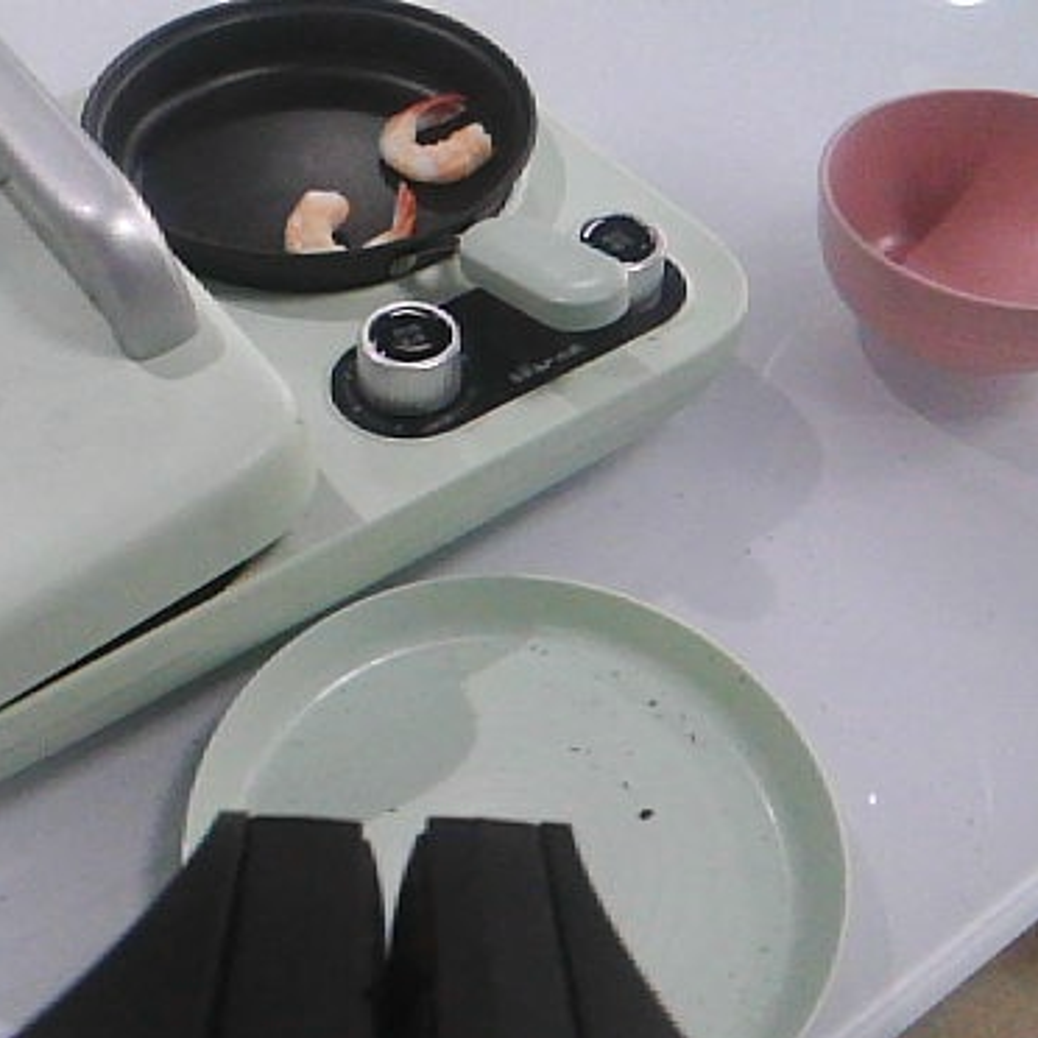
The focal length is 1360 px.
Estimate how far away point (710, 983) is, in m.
0.37
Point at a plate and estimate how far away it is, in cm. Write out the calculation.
Location: (534, 698)
Edges: (269, 659), (843, 920)
Size in pixels = √((843 − 269)² + (920 − 659)²) = 631 px
Real size ≈ 18.1 cm
Depth = focal length × real size / size in pixels = 1360 × 18.1 / 631 = 39.0 cm
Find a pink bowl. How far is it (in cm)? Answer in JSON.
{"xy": [1003, 230], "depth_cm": 55.5}
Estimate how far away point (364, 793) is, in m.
0.41
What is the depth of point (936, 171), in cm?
54.4
